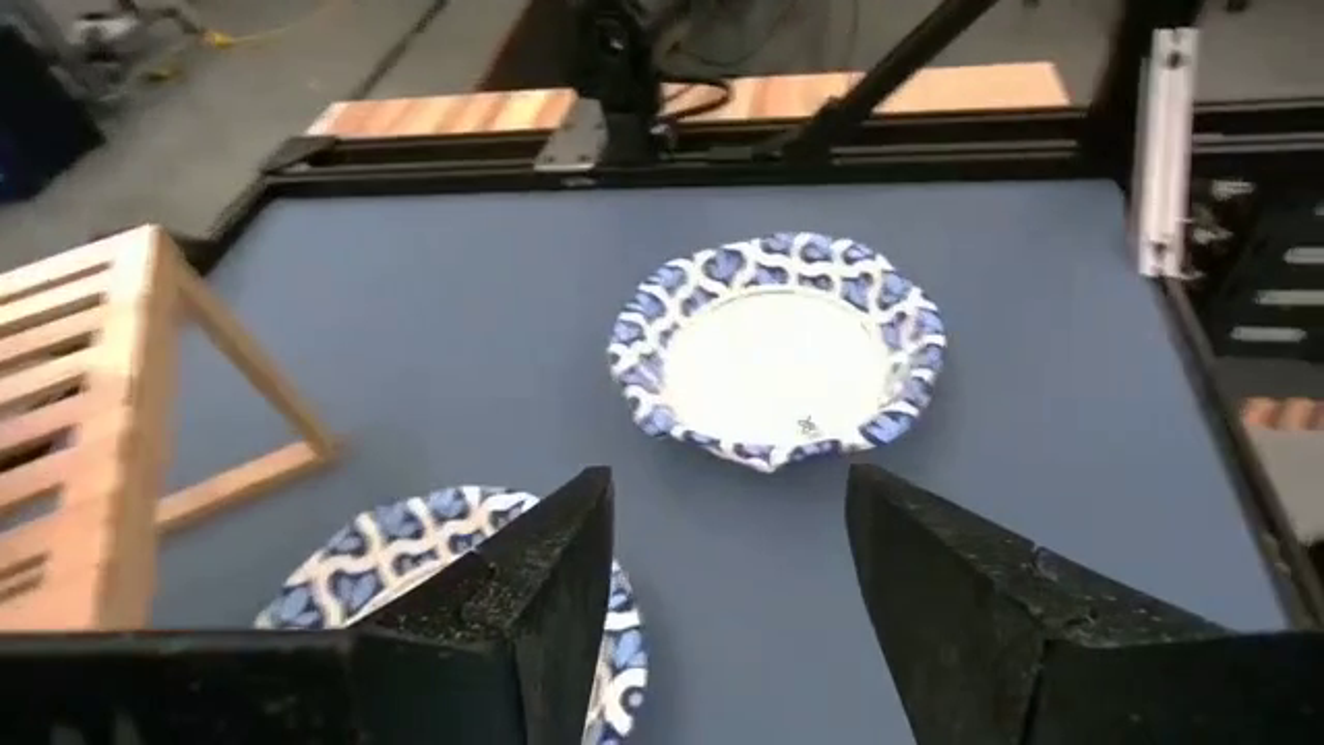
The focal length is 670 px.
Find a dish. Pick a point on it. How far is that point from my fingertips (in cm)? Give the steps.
Where the fingertips would meet: at (729, 495), depth ≈ 11.0 cm
Dish: at (778, 342), depth ≈ 42.7 cm
Forward = object depth - fingertip depth = 42.7 - 11.0 = 31.7 cm
Right of the fingertips ≈ 6.1 cm
Down from the fingertips ≈ -4.2 cm
Distance = √(forward² + right² + down²) = √(31.7² + 6.1² + (-4.2)²) = 32.6 cm
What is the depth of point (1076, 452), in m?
0.37
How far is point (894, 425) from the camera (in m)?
0.35
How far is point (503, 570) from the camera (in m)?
0.07
